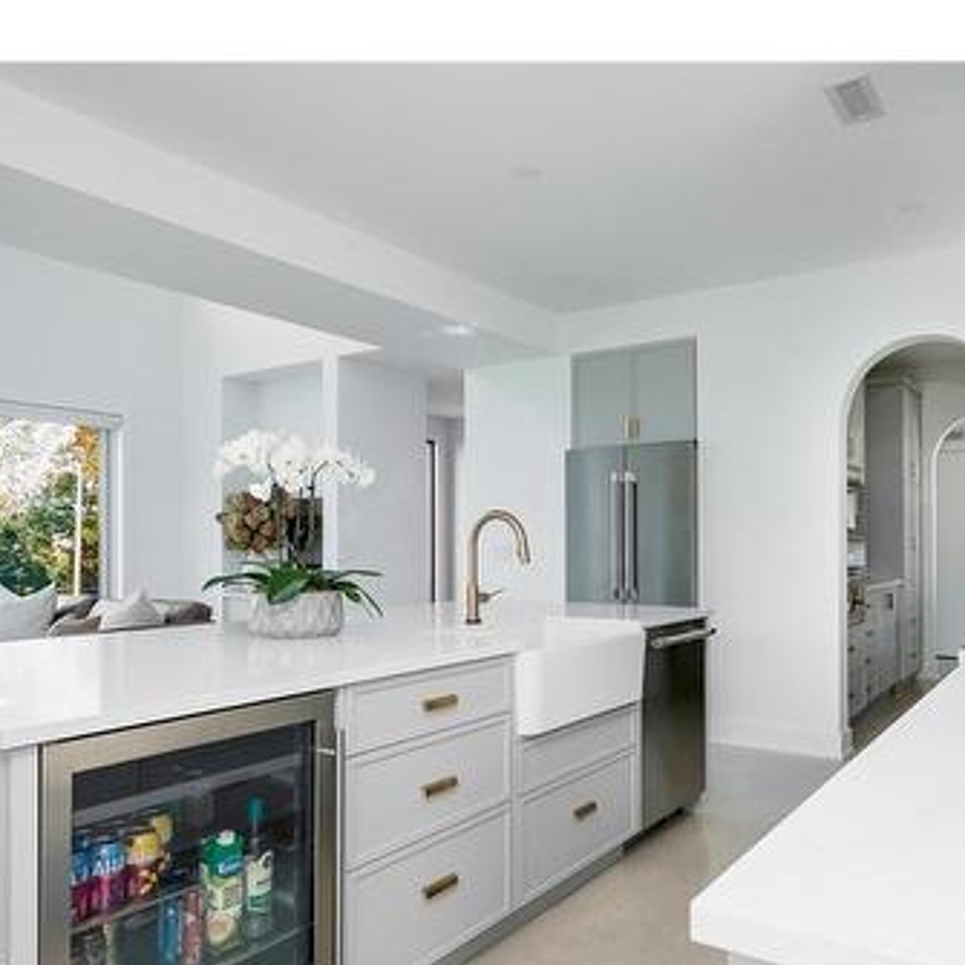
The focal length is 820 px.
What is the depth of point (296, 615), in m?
2.225
